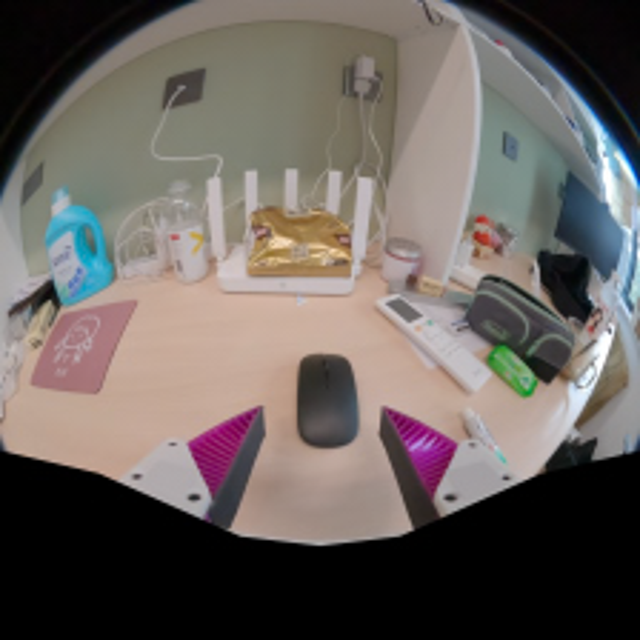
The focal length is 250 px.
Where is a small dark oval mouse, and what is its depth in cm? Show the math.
Pixel: (327, 398)
Endpoints: (298, 401), (355, 401)
Apparent span = 355 - 298 = 57 px
True span ≈ 5.3 cm
Depth = focal length × true span / apparent span = 250 × 5.3 / 57 = 23.2 cm
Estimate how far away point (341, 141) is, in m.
0.43
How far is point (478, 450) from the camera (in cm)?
8.7
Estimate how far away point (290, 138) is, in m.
0.41
